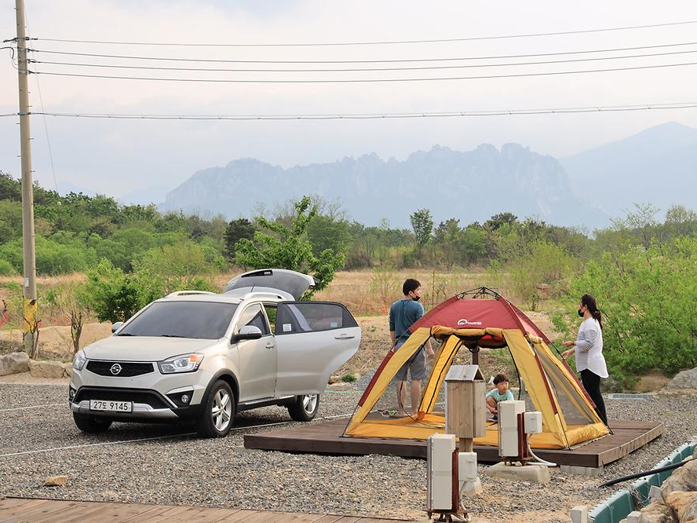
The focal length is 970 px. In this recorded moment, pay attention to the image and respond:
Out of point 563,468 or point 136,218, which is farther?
point 136,218

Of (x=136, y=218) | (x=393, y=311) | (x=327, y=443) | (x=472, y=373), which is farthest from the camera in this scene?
(x=136, y=218)

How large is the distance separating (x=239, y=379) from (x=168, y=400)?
121 centimetres

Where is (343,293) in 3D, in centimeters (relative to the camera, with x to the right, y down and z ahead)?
(-21, 128, 3887)

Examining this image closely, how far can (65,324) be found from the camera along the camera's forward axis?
1238 inches

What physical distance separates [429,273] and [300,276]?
124 ft

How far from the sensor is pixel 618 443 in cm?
1059

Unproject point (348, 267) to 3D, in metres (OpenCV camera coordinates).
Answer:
(0.03, 0.40, 65.94)

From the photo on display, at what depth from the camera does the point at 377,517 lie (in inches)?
271

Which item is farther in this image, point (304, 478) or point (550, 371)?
point (550, 371)

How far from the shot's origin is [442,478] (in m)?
6.54

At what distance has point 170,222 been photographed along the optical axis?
77.0m

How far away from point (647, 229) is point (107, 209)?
41037 millimetres

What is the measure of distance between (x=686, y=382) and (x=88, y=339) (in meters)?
15.9

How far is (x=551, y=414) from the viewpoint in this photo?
10375mm

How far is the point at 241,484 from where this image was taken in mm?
8249

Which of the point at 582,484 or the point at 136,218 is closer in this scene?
the point at 582,484

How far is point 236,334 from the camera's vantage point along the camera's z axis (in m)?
12.3

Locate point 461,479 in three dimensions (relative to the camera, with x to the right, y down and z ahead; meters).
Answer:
(0.79, 1.51, 6.72)

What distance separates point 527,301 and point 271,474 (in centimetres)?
2522

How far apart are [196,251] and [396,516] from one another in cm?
4050

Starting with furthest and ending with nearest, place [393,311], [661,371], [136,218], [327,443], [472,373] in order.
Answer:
1. [136,218]
2. [661,371]
3. [393,311]
4. [327,443]
5. [472,373]

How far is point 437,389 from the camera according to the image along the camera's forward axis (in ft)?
42.2
